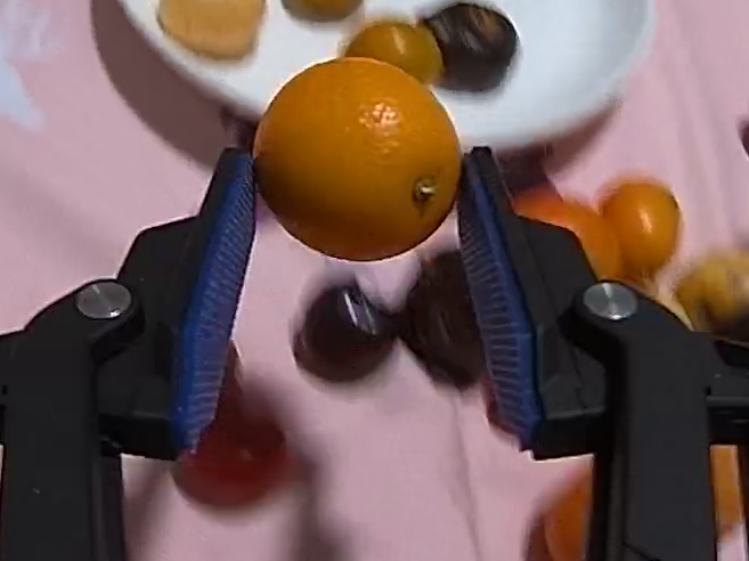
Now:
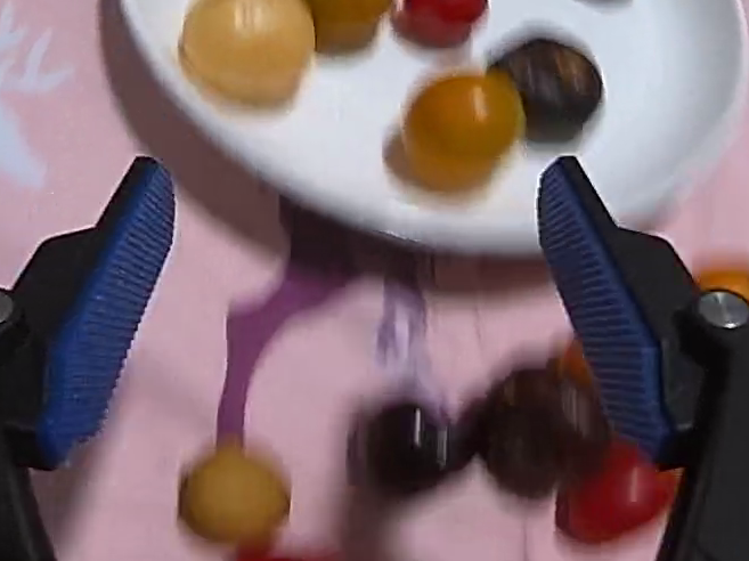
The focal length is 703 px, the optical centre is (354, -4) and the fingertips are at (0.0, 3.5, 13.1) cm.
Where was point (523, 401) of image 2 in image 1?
[446, 281]
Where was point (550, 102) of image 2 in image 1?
[468, 48]
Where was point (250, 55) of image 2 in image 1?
[213, 14]
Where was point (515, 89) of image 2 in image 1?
[435, 39]
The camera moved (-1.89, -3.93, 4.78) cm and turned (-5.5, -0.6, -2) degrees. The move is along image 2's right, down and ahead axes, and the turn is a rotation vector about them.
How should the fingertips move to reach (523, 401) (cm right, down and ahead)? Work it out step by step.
In image 1: (446, 281)
Lens distortion: too large to triangulate
Depth by eye ≈ 15.4 cm
Right of the camera ≈ 4.3 cm
Down from the camera ≈ 10.3 cm
Offset = (right, down, depth) - fingertips = (4.3, 10.3, 15.4) - (0.0, 3.5, 13.1) = (4.3, 6.8, 2.3) cm
Is that point where the fingertips would close? no
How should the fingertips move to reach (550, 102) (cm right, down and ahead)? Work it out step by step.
In image 1: (468, 48)
Lens distortion: small
Without the rotation = (468, 48) rotated by (5.5, 0.6, 2) degrees = (475, -15)
Parallax in y = -15 - 102 = -117 px
Pixels from centre = -15 - (-4) = -11 px
Depth = (focal length · move down - pixels from centre · move ahead) / parallax = (703 · (-3.93) - (-11) · 4.78) / (-117) = (-2762.79 - (-52.58)) / (-117) = -2710.21 / (-117) = 23.2 cm
Right of the camera ≈ 6.7 cm
Down from the camera ≈ 3.6 cm
Offset = (right, down, depth) - fingertips = (6.7, 3.6, 23.2) - (0.0, 3.5, 13.1) = (6.7, 0.1, 10.1) cm
Is that point where the fingertips would close? no
